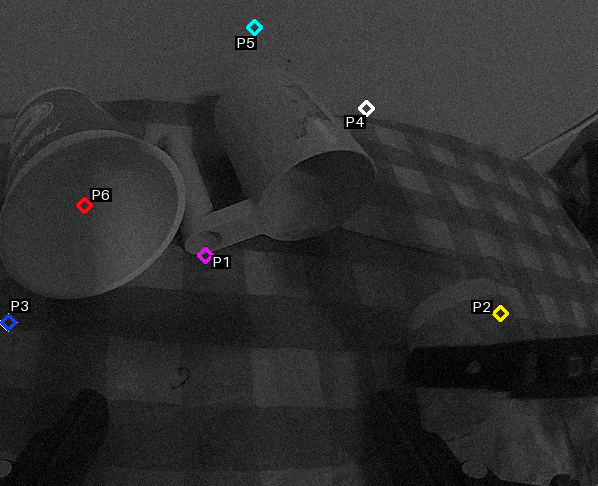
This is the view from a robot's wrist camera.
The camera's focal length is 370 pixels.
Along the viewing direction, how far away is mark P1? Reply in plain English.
20.3 centimeters, roughly.

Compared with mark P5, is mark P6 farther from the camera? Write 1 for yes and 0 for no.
0

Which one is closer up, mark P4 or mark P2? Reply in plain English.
Mark P2 sits closer.

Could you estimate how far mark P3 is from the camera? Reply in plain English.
I'd say 14.0 centimeters.

